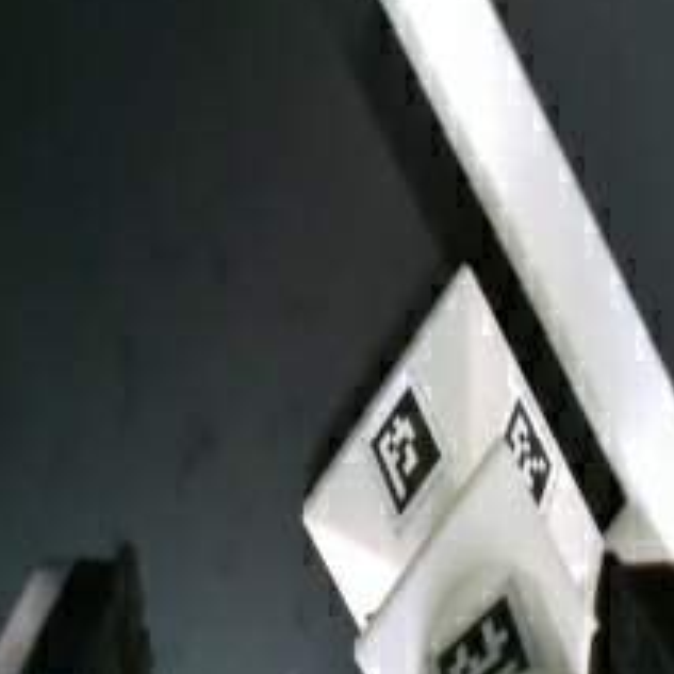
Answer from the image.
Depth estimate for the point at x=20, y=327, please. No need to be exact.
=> 20cm.
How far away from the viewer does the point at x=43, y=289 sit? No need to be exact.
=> 20cm.
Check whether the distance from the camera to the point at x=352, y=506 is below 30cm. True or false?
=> True.
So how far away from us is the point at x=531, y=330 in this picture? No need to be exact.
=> 20cm.
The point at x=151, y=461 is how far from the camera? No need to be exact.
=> 21cm.
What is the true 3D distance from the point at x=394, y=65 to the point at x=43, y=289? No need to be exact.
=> 15cm.
